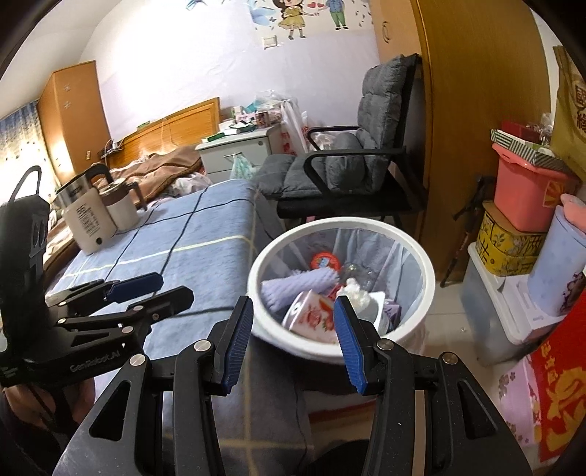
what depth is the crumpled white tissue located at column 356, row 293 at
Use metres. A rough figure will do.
0.26
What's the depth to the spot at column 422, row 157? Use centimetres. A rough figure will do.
56
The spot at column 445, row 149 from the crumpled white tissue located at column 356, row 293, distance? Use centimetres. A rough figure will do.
56
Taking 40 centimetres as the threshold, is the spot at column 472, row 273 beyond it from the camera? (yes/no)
yes
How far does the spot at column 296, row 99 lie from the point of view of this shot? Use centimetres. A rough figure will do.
118
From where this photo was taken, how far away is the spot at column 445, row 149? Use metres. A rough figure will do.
0.51
